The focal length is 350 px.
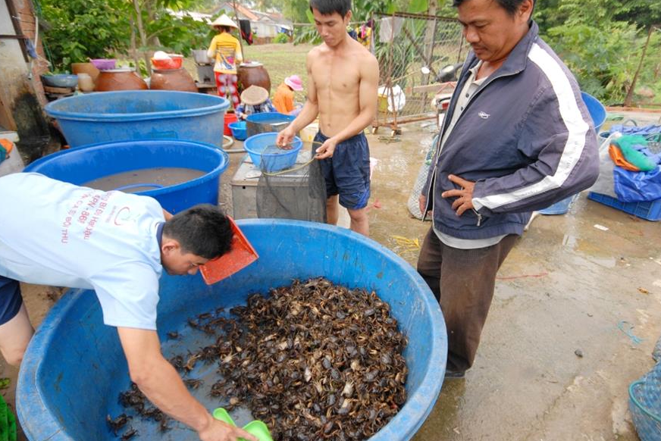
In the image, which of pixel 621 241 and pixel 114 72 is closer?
pixel 621 241

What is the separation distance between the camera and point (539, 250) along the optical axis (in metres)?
3.72

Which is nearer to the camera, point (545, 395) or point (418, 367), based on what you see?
point (418, 367)

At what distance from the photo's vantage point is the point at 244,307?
8.50 ft

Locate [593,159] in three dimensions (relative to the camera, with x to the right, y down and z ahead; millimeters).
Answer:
(970, -226, 1280)

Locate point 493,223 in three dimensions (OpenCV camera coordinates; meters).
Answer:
(0.78, 0.01, 1.66)

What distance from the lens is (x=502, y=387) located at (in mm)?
2310

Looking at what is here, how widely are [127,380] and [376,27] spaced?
30.4 feet

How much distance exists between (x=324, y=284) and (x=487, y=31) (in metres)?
1.71

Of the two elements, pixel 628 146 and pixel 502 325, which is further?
pixel 628 146

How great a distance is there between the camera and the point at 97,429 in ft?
5.97

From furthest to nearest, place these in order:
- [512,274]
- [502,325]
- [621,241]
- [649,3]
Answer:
[649,3] > [621,241] > [512,274] > [502,325]

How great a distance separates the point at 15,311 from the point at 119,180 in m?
1.66

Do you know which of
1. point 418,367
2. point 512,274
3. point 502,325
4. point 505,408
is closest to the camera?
point 418,367

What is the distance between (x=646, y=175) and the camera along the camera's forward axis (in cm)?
403

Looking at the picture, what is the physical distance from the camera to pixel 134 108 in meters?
4.67

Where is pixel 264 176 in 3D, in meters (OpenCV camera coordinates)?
(-0.51, -0.34, 2.73)

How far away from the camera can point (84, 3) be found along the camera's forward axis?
7.03 meters

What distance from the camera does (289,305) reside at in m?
2.36

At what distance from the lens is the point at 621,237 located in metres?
4.00

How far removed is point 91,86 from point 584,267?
6.86 meters

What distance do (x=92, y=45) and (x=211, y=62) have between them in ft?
7.54

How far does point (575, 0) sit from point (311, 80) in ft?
70.8
